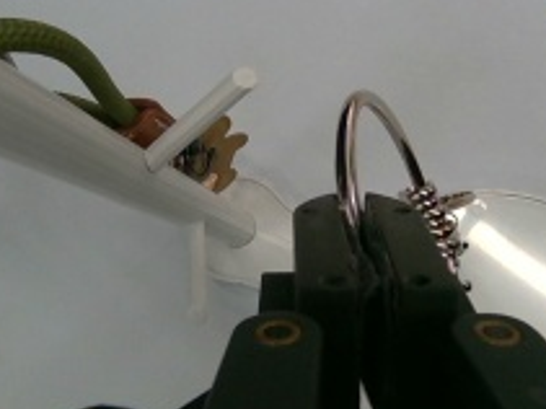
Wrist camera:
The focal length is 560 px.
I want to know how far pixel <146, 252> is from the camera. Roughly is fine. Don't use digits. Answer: Three hundred thirty-one millimetres.
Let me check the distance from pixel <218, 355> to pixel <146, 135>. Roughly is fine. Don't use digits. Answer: One hundred fifty-eight millimetres.
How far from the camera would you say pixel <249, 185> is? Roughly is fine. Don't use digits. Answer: Three hundred twelve millimetres.
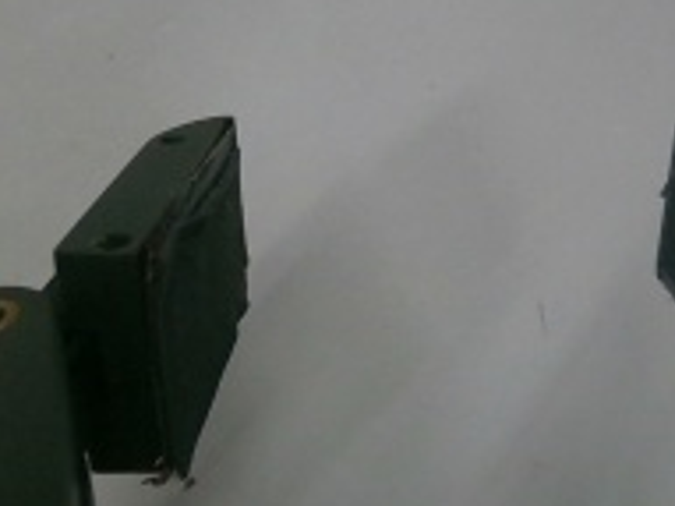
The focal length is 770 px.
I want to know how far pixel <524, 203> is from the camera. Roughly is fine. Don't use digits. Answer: One hundred forty-four millimetres.
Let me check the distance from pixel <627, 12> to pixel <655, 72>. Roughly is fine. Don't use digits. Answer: Fifteen millimetres.
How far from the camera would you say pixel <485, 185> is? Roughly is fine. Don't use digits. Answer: One hundred forty-four millimetres.
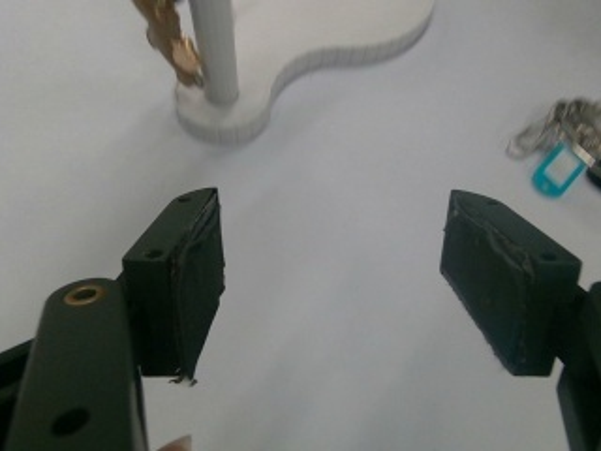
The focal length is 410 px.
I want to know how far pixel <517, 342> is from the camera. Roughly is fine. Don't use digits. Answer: Seventy-seven millimetres.
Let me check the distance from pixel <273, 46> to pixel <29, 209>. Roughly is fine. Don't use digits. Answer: One hundred seventy-four millimetres.
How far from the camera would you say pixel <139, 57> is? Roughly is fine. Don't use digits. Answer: Two hundred sixty-eight millimetres.
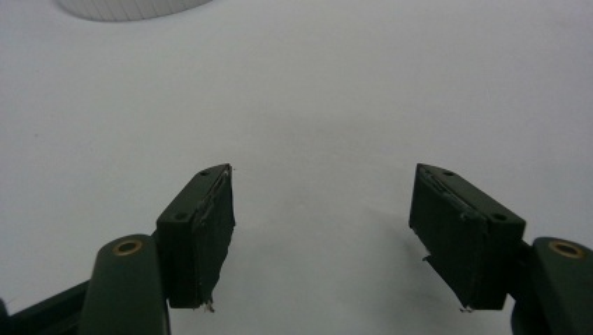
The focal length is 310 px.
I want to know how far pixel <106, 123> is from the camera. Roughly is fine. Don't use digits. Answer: One hundred fifty-eight millimetres.
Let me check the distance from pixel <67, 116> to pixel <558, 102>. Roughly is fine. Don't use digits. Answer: Two hundred fifty-four millimetres.
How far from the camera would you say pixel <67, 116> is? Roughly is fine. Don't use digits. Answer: One hundred sixty-three millimetres.
